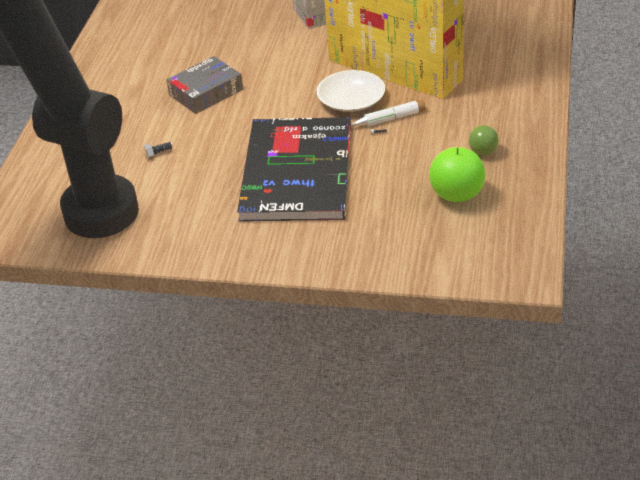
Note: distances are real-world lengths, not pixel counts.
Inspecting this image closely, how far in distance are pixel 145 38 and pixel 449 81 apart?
1.633 ft

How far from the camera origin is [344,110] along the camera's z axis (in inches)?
65.32

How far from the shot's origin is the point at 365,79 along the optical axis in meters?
1.719

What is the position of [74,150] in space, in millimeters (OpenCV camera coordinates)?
(-297, -108, 1444)

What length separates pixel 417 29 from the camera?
1.639 m

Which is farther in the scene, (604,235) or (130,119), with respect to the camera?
(604,235)

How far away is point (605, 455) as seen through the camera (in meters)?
2.085

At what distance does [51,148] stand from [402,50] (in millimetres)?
510

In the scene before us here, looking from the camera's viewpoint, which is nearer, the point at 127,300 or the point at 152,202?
the point at 152,202

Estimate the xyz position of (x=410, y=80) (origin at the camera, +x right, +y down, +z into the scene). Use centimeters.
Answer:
(12.9, -22.8, 170.4)

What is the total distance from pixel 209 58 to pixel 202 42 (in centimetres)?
9.8

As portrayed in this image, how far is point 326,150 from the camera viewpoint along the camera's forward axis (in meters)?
1.593

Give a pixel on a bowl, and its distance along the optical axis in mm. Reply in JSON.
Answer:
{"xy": [350, 90], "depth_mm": 1714}

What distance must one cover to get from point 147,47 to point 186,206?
1.312ft

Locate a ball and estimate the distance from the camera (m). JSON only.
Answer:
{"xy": [483, 140], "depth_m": 1.560}

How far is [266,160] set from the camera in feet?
5.203

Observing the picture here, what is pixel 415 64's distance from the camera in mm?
1680

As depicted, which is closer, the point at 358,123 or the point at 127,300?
the point at 358,123

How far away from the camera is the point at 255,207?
1.515 metres
